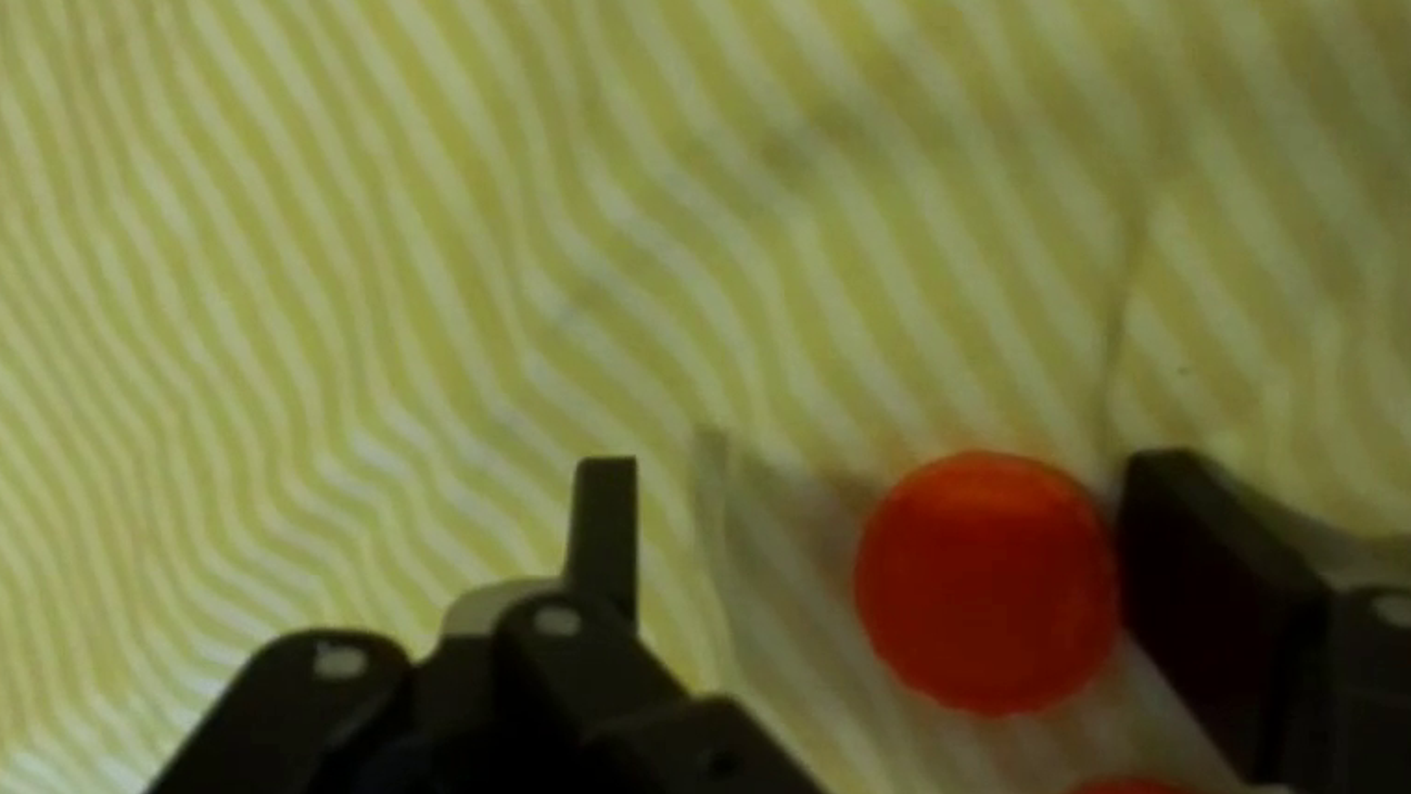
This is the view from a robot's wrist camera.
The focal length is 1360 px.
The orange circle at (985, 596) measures 1.2 inches across.
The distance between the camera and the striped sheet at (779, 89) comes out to 6.4 inches.
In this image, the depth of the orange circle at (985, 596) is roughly 6.1 inches.
